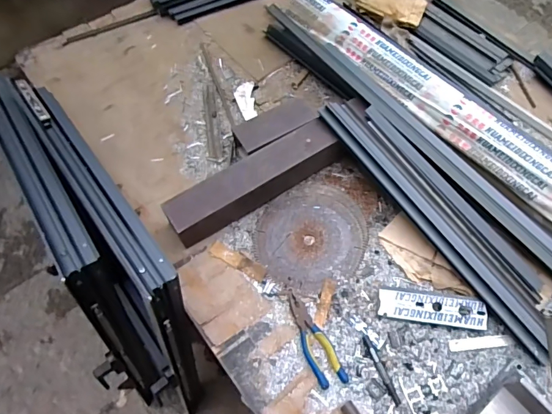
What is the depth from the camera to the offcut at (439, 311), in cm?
83.9
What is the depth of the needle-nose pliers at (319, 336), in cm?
81.9
